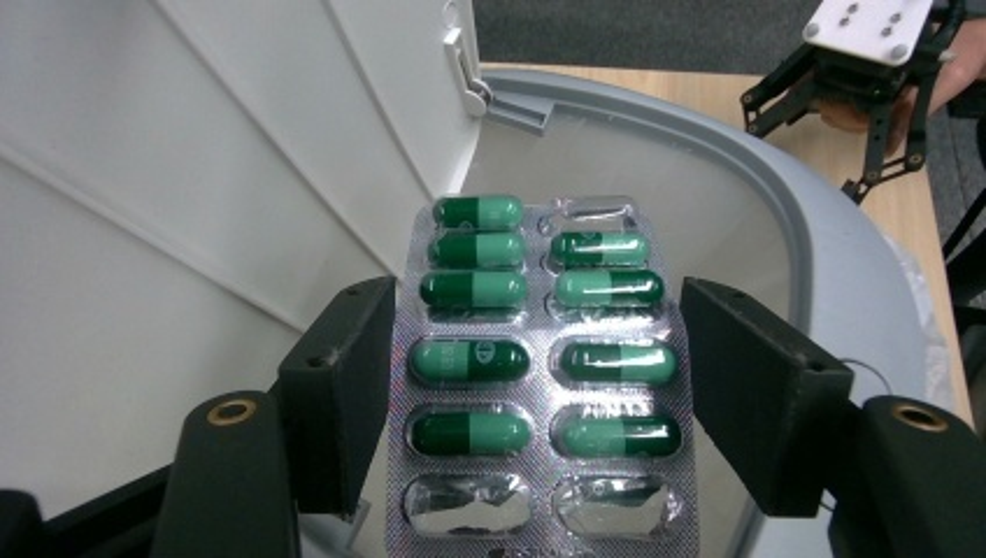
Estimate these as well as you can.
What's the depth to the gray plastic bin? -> 19.0 cm
